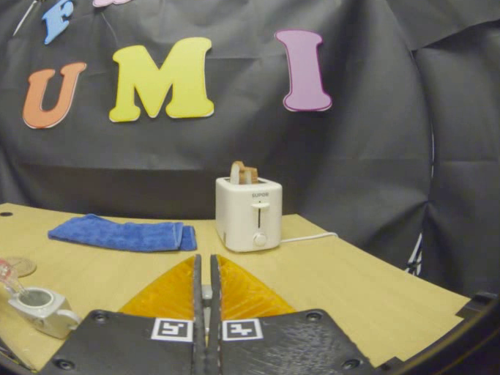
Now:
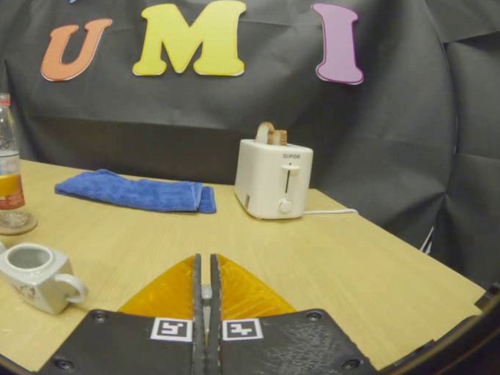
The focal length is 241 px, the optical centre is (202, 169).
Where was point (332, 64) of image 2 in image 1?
[299, 93]
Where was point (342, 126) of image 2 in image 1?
[315, 152]
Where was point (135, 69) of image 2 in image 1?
[112, 116]
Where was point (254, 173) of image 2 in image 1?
[228, 212]
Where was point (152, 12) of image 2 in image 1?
[123, 55]
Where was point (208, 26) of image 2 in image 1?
[176, 67]
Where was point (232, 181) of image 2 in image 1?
[212, 216]
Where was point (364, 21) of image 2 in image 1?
[329, 42]
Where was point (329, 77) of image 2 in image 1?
[297, 107]
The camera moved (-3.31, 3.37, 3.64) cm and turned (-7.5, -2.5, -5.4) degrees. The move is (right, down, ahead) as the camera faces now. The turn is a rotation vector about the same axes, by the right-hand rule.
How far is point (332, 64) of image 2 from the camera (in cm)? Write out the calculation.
In image 1: (299, 93)
Lens distortion: too large to triangulate
Depth by eye ≈ 57.1 cm
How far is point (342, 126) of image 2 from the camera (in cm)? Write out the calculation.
In image 1: (315, 152)
Lens distortion: too large to triangulate
Depth by eye ≈ 61.5 cm
